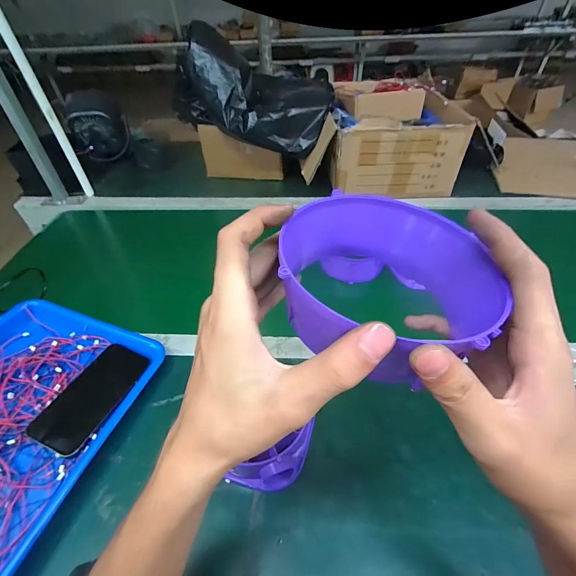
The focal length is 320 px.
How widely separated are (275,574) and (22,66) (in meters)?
0.950

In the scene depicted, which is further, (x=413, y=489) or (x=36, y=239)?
(x=36, y=239)

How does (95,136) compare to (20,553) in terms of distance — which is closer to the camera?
(20,553)

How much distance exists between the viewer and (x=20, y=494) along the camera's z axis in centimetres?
34.2

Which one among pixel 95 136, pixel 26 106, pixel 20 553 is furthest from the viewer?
pixel 95 136

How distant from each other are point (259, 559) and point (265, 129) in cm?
73.1

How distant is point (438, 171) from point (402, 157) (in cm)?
10.4

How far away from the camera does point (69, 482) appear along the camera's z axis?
1.117 ft

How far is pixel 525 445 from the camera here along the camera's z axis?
0.147 m

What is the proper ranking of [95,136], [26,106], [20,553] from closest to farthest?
[20,553] < [26,106] < [95,136]

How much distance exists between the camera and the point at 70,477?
1.126ft

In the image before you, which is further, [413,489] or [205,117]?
[205,117]

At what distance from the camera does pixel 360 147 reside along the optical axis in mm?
703

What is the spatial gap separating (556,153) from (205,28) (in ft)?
3.190

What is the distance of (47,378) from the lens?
16.88 inches

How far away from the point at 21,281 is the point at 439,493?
673mm

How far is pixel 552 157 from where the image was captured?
889mm

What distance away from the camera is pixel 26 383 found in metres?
0.423

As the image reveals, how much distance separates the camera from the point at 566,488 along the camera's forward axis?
0.491 feet

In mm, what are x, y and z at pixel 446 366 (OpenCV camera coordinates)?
(69, 34, 138)

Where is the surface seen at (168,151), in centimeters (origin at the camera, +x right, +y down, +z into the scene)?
(-35.3, -40.2, 94.0)

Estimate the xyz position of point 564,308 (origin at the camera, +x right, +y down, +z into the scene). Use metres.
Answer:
(0.620, 0.047, 0.715)

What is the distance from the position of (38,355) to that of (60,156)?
558mm
